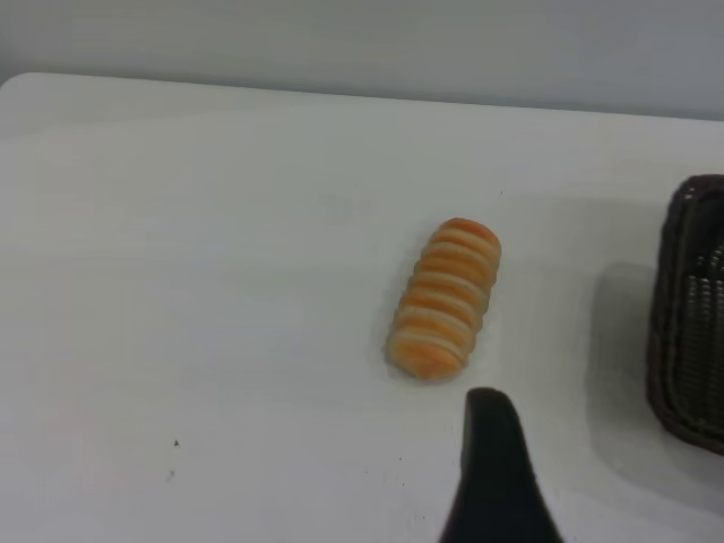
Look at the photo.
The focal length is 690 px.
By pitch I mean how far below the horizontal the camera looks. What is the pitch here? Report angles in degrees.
54 degrees
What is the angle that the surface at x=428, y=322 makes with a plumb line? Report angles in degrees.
74 degrees
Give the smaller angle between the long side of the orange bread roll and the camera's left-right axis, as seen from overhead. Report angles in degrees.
69 degrees
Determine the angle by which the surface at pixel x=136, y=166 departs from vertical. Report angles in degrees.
90 degrees
